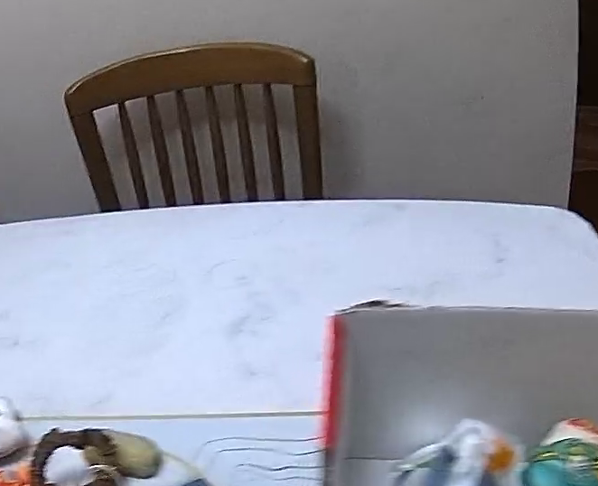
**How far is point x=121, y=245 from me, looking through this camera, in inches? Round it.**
Approx. 26 in

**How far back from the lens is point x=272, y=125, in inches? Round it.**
Approx. 49 in

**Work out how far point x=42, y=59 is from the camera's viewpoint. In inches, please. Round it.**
Approx. 50 in

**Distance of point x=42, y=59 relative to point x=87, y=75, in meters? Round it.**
Approx. 0.17 m

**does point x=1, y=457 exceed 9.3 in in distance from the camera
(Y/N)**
Y

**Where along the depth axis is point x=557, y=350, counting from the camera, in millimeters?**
Approx. 346 mm

